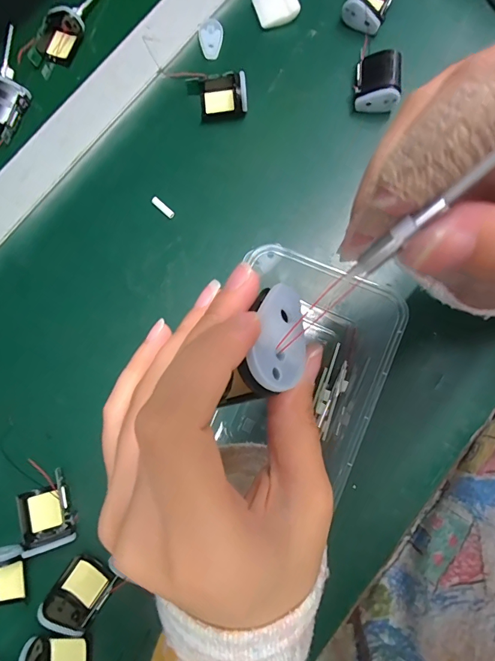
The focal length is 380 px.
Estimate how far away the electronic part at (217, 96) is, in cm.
33.2
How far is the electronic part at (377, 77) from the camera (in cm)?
32.3
